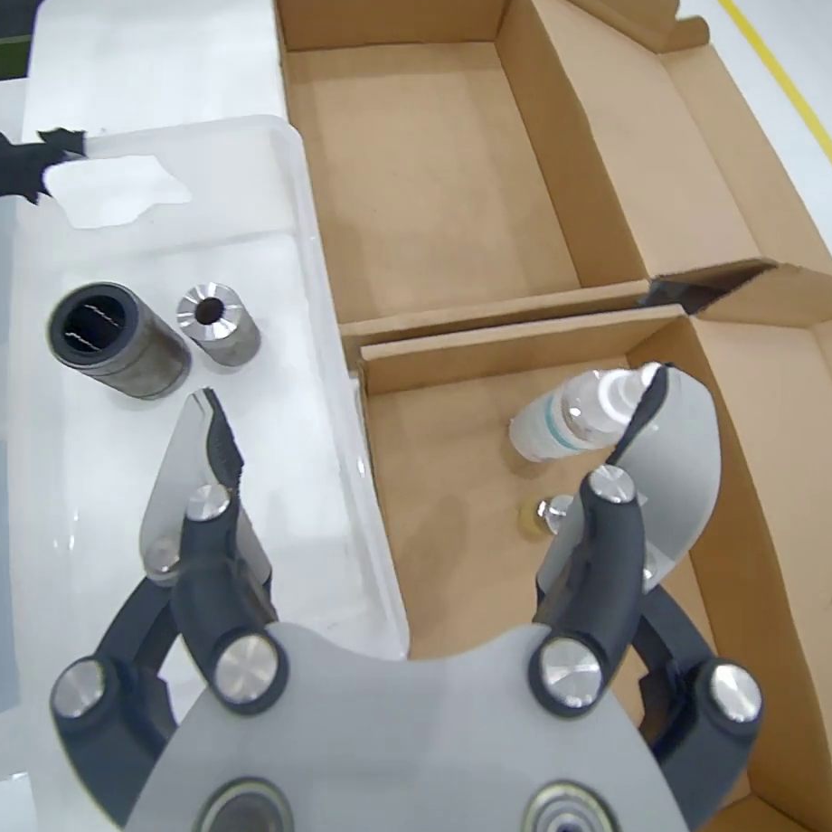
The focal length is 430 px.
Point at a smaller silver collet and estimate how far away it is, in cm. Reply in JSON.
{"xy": [221, 329], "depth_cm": 25.5}
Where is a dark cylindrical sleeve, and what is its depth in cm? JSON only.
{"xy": [118, 353], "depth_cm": 22.4}
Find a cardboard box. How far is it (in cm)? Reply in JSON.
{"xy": [813, 473], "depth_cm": 28.4}
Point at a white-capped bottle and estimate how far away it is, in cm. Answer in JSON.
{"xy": [575, 415], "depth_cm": 21.5}
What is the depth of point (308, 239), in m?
0.23
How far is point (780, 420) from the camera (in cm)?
28.4
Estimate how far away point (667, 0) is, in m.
0.41
